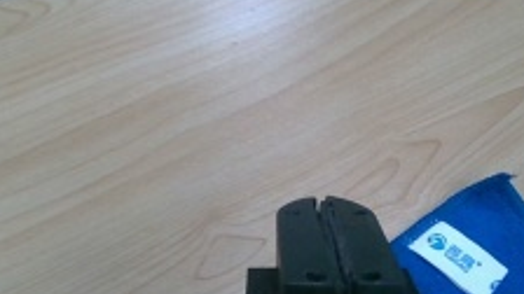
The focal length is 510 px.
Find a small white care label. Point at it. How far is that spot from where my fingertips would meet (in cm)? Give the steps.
Where the fingertips would meet: pixel (313, 246), depth ~ 11.4 cm
Small white care label: pixel (457, 255), depth ~ 20.5 cm
Ahead = object depth - fingertip depth = 20.5 - 11.4 = 9.1 cm
Right of the fingertips ~ 6.6 cm
Down from the fingertips ~ 1.0 cm
Straight-line distance = sqrt(ahead**2 + right**2 + down**2) = sqrt(9.1**2 + 6.6**2 + 1.0**2) = 11.3 cm
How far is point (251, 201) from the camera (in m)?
0.211
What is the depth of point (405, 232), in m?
0.209
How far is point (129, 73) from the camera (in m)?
0.241
